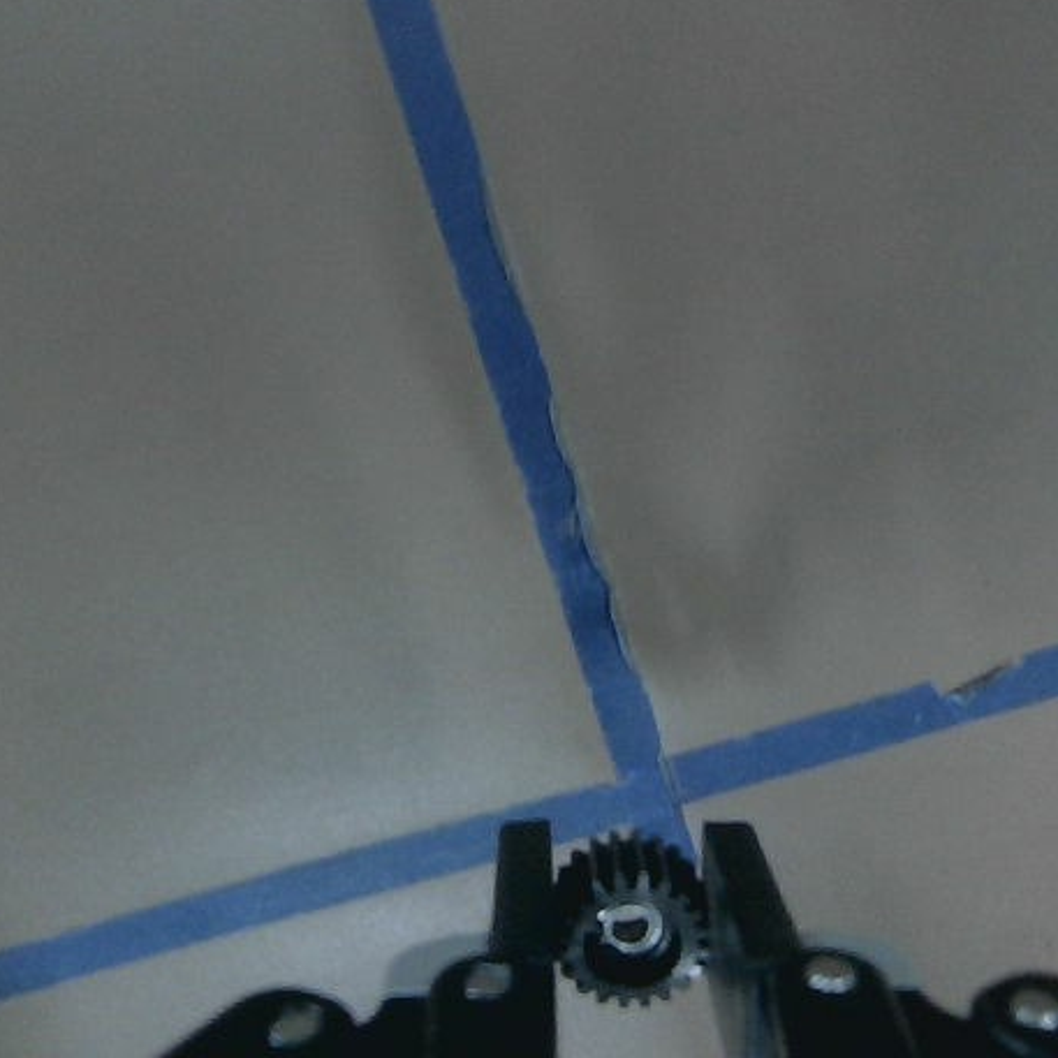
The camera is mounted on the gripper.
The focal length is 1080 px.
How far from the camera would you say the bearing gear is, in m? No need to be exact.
About 0.14 metres
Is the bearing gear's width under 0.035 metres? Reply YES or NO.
YES
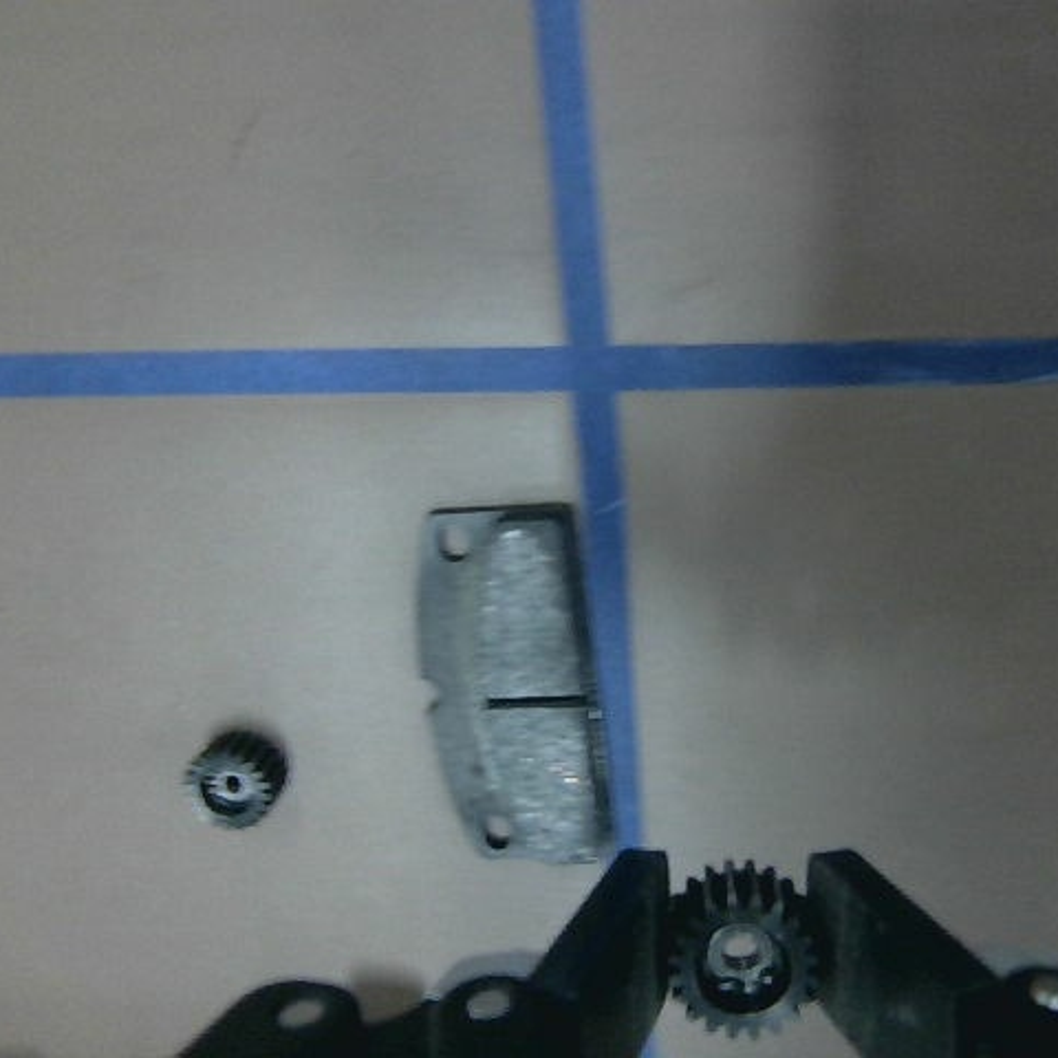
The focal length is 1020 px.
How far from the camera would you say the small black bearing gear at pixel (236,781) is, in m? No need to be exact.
About 0.25 metres
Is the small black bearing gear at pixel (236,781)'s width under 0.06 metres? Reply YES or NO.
YES
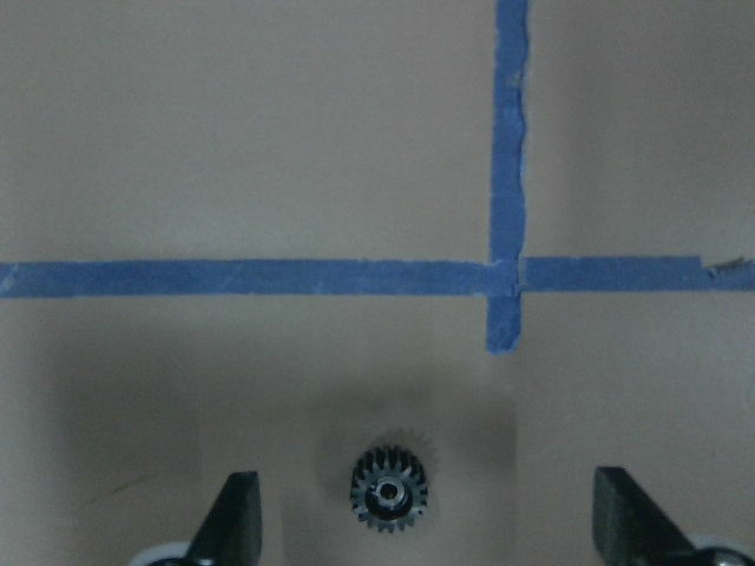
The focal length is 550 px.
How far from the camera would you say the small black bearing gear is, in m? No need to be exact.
About 0.16 metres
